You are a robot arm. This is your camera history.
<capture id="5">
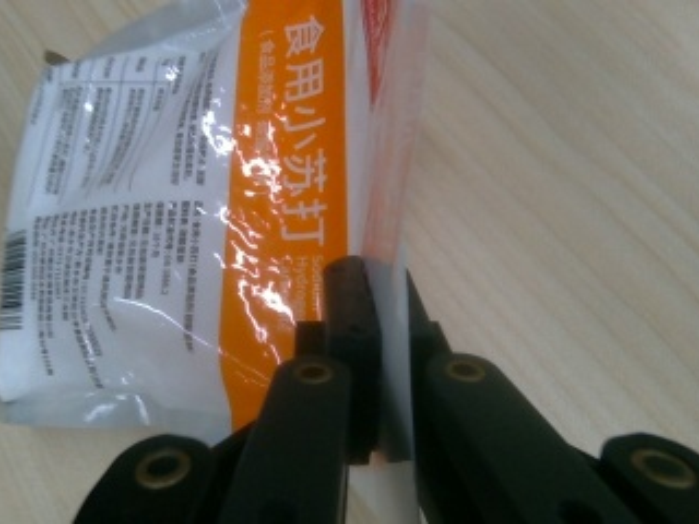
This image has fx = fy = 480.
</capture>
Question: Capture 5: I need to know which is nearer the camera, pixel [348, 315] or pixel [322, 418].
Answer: Of pixel [348, 315] and pixel [322, 418], nearest the camera position is pixel [322, 418].

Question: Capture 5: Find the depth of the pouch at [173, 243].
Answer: The z-distance from the camera to the pouch at [173, 243] is 146mm.

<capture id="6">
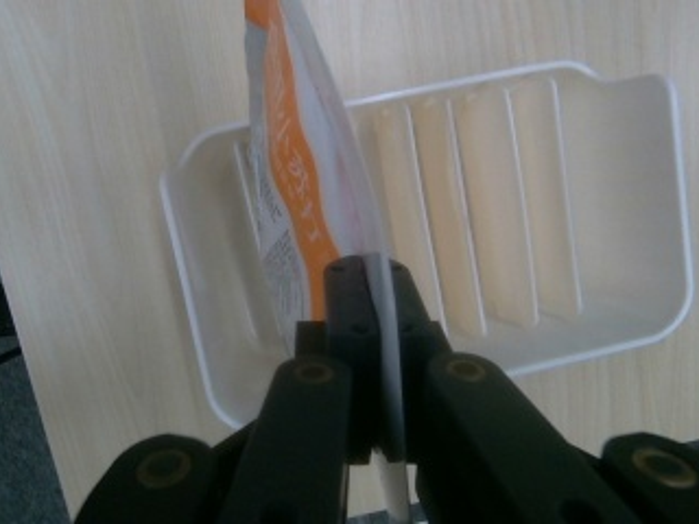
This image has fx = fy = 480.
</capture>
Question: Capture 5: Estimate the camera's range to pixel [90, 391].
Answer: Pixel [90, 391] is at a depth of 153mm.

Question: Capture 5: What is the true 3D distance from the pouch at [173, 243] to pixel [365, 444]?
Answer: distance from the pouch at [173, 243] to pixel [365, 444] is roughly 94mm

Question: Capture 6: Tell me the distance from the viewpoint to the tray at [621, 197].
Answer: The distance from the camera to the tray at [621, 197] is 286mm.

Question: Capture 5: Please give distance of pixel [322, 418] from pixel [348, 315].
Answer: Pixel [348, 315] lies at a distance from pixel [322, 418] of about 27mm.

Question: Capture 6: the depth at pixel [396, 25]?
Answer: The depth at pixel [396, 25] is 285mm.

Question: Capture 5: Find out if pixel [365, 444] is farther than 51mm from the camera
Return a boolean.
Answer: true

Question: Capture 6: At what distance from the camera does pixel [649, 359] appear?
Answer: Pixel [649, 359] is at a depth of 347mm.

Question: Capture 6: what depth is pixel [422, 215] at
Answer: Looking through the camera, pixel [422, 215] is about 303mm away.

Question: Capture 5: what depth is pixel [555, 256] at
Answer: The distance between the lens and pixel [555, 256] is 160mm.

